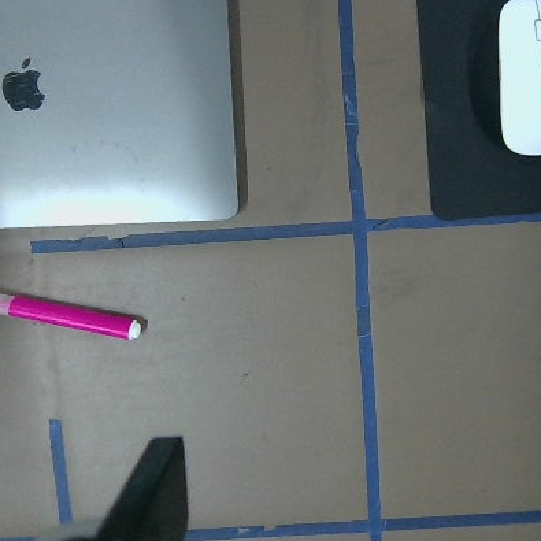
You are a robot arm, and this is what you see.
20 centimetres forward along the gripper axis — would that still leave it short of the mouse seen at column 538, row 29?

Yes.

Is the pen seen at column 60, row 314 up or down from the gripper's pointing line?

Down.

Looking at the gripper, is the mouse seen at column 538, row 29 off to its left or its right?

Right.

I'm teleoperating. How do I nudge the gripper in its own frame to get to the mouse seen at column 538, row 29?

135 millimetres right / 163 millimetres up / 300 millimetres forward.

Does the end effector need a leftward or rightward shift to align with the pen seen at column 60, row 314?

Left.

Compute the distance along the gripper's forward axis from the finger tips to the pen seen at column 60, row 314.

About 320 millimetres.

